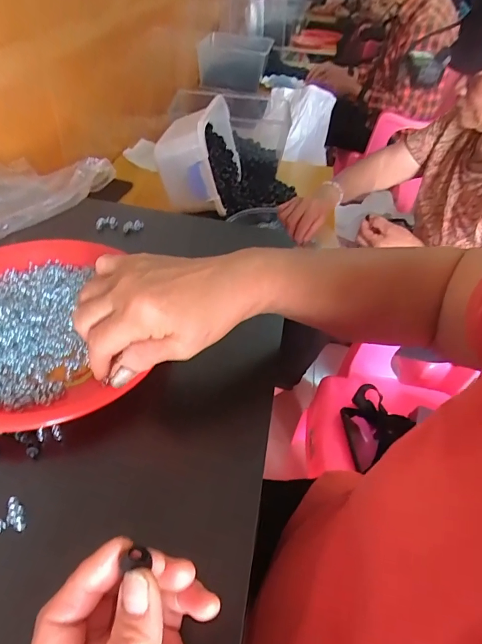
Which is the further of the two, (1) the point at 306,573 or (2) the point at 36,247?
(2) the point at 36,247

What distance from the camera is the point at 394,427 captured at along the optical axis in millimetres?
870

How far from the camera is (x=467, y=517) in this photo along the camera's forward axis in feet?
0.608

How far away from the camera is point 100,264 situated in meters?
0.311

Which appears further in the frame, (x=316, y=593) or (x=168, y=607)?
(x=316, y=593)

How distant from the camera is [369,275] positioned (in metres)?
0.355

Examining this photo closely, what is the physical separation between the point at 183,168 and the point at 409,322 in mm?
632

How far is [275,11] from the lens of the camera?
96.76 inches

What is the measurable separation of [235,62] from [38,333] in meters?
1.830

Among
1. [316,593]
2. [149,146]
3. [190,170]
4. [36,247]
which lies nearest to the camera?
[316,593]

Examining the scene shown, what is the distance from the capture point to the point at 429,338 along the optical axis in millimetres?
383

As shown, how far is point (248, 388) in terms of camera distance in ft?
1.216

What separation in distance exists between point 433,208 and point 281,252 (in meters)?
0.754

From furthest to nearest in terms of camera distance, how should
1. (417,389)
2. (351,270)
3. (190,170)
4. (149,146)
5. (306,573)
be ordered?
(149,146), (417,389), (190,170), (351,270), (306,573)

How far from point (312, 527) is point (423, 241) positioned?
2.606 ft

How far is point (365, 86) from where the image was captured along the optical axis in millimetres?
2075

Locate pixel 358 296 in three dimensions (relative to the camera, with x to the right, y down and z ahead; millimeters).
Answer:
(97, -20, 347)

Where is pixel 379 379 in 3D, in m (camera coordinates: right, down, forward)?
(0.317, 0.137, 0.941)

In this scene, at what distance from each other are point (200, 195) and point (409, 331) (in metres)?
0.619

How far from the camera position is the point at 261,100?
1249mm

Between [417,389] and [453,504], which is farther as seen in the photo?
[417,389]

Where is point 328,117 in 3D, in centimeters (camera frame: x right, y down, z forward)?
(30.5, -71.7, 154.9)

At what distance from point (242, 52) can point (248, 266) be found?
176.7 cm
